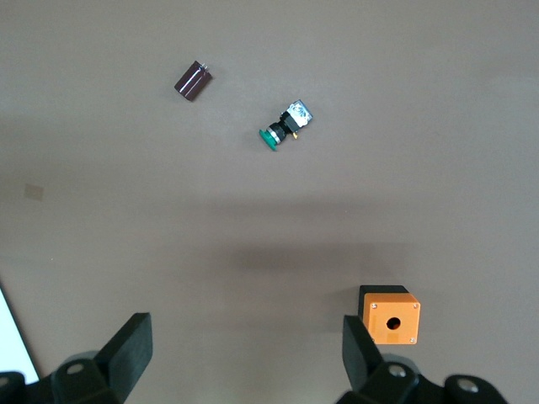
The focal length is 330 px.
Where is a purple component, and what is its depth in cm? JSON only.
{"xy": [197, 76], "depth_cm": 47.2}
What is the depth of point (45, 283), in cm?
55.8
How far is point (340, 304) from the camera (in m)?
0.56
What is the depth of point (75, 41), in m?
0.48
